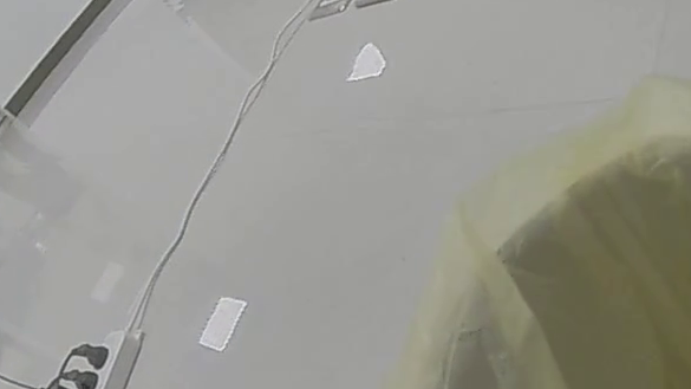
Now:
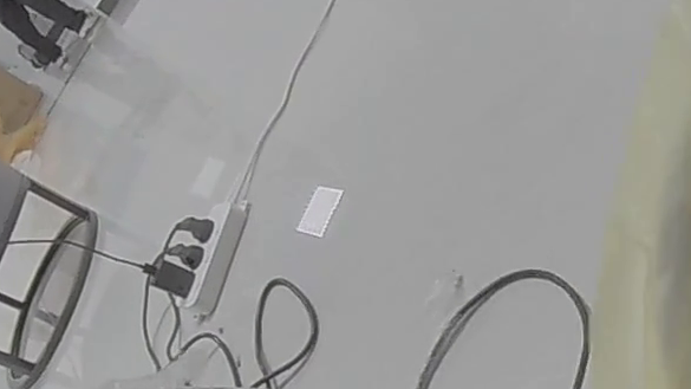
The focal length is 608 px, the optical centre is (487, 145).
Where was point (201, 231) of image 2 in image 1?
[96, 357]
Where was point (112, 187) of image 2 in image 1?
[11, 293]
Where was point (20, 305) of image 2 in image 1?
out of view
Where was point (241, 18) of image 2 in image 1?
[146, 140]
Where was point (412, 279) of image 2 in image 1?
out of view
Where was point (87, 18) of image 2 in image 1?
out of view
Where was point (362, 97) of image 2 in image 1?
[252, 236]
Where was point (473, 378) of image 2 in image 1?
out of view
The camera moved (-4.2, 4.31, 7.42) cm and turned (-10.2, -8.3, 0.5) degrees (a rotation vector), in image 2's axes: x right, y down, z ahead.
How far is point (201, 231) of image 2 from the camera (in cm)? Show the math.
In image 1: (96, 357)
Lens distortion: too large to triangulate
Depth: about 81.7 cm
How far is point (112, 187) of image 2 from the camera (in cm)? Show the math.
In image 1: (11, 293)
Lens distortion: too large to triangulate
Depth: about 137.2 cm
